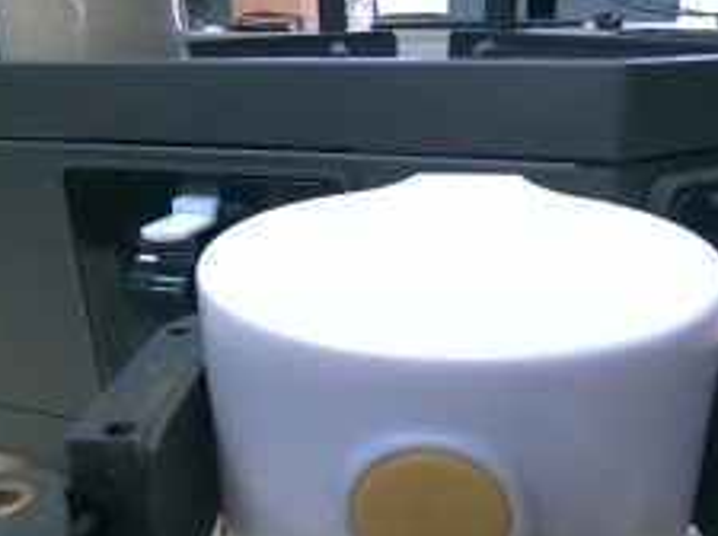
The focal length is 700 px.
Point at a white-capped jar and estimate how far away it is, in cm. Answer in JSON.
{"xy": [461, 461], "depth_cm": 6.3}
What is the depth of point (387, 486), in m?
0.07
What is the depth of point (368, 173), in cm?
19.0
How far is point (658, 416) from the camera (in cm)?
6.9
